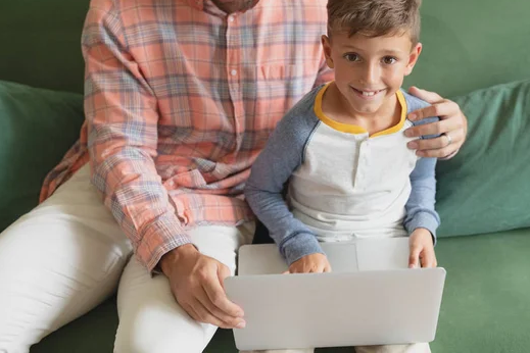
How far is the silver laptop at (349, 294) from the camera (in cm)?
100.9
